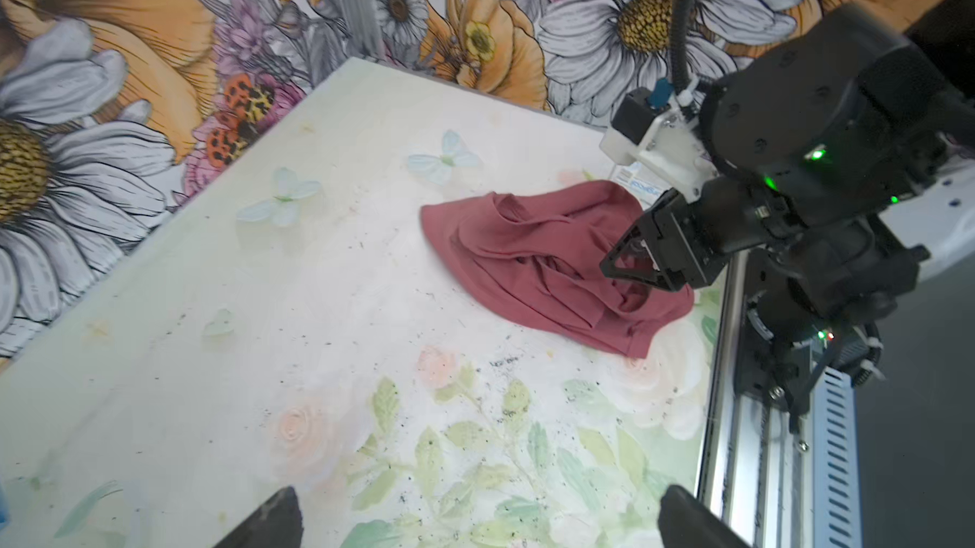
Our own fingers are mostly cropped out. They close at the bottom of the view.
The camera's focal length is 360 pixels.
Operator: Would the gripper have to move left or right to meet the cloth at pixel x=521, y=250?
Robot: right
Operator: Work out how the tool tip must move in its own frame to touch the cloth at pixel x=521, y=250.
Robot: right: 51 mm, then down: 54 mm, then forward: 352 mm
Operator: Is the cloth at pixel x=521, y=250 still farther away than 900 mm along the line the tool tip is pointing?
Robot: no
